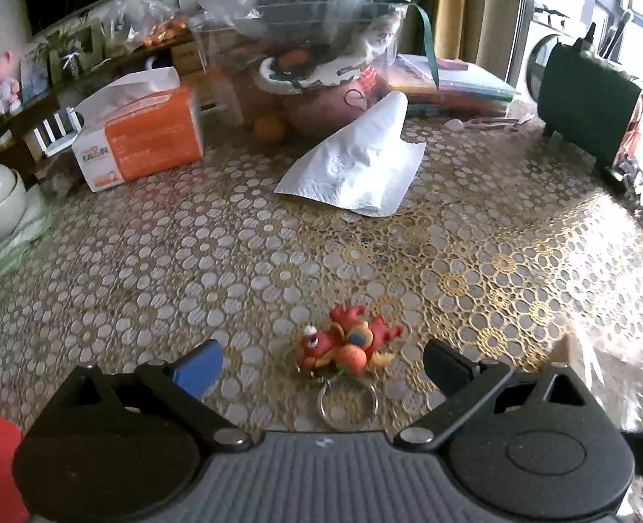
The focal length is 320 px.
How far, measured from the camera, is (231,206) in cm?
24.4

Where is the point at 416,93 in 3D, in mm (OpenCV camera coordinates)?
(111, -198, 327)

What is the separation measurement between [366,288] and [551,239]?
0.172 metres

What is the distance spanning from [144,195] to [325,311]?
0.208 m

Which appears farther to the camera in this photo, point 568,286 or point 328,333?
point 568,286

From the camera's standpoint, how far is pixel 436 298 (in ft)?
0.607

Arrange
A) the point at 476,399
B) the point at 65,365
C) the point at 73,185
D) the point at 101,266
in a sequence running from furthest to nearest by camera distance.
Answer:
the point at 73,185
the point at 101,266
the point at 65,365
the point at 476,399

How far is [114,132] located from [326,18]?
21.3cm

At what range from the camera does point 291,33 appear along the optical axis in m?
0.222

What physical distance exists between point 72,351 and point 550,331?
0.318 meters

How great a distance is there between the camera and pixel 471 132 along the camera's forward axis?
1.083 ft

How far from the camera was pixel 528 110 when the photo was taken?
397 millimetres

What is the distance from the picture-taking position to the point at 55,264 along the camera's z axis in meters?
0.212

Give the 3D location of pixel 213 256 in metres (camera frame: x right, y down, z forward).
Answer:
(-0.075, -0.004, 0.211)

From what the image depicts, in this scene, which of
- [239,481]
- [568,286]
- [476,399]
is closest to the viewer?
[239,481]

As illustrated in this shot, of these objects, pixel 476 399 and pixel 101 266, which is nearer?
pixel 476 399

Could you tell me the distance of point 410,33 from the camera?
116.5 cm

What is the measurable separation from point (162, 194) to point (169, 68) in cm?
12.4

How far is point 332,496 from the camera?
1.71 inches

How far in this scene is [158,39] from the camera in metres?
1.017

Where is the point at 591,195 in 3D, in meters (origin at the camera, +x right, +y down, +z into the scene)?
(0.308, -0.077, 0.261)

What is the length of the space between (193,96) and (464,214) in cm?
27.2

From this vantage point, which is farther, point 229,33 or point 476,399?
point 229,33
